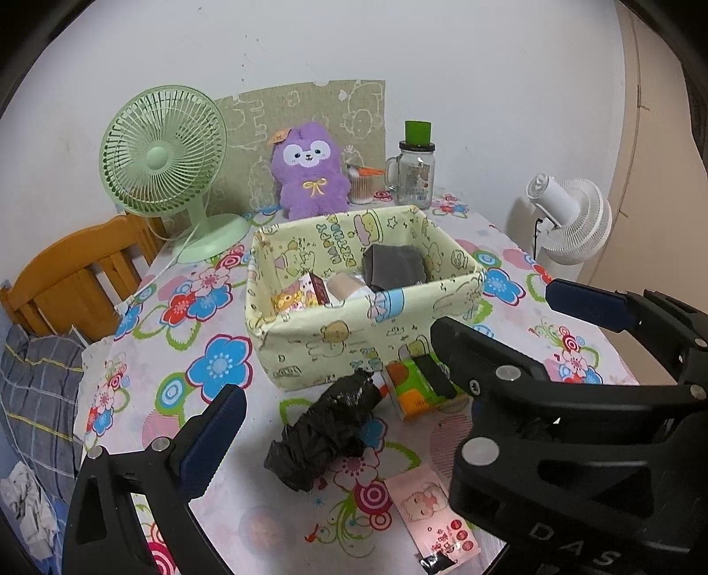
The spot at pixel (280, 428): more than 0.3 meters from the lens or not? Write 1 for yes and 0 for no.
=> 0
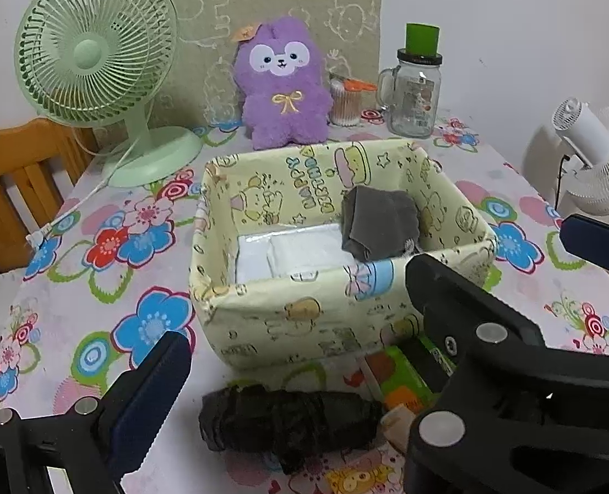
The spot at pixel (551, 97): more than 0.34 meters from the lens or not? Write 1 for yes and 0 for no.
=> 1
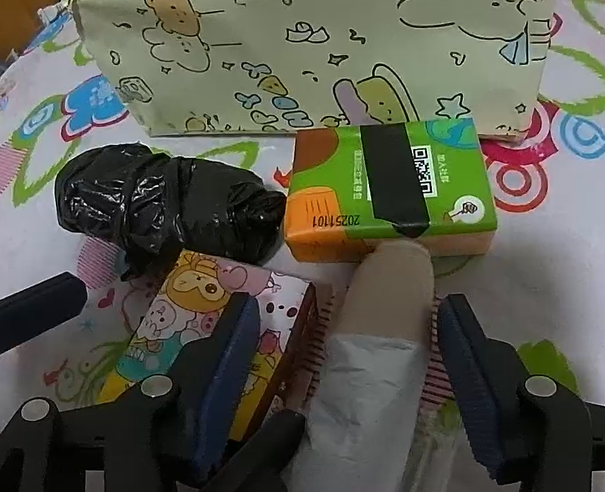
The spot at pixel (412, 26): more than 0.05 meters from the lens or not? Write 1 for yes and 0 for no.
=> 1
